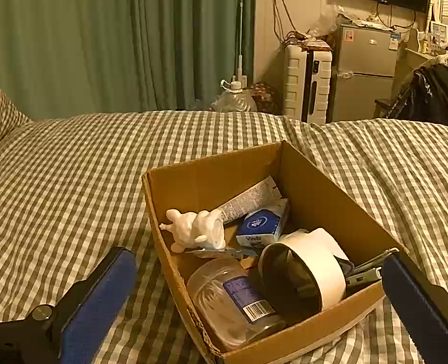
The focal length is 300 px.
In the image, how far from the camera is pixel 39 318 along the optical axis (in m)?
0.06

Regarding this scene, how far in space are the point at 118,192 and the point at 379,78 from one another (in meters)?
1.74

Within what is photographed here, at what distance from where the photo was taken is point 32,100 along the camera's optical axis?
1.04 metres

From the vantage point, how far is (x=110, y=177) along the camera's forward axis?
48.3cm

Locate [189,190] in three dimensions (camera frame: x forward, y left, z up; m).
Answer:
(0.351, 0.040, -0.010)

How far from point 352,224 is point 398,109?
3.541 ft

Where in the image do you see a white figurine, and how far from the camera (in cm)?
(194,229), 33.1 cm

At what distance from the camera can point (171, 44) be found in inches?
79.59

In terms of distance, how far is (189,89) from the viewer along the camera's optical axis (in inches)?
86.87

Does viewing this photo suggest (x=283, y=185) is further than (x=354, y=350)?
Yes

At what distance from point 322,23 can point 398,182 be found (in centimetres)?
177.6

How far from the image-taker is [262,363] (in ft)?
0.65

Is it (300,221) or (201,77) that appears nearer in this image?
(300,221)

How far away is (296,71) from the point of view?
5.296 ft

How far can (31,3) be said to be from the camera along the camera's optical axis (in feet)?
2.87

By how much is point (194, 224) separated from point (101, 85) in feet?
5.24

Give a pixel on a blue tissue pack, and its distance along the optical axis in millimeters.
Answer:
(262, 224), 346 millimeters

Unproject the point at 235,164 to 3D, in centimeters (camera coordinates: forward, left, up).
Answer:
(35.6, -1.3, 2.1)

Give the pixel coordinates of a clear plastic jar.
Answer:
[233,298]

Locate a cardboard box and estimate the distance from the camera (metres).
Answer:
[308,198], 0.341 metres

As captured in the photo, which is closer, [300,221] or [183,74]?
[300,221]

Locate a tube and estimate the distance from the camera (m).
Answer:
[251, 201], 0.378 m
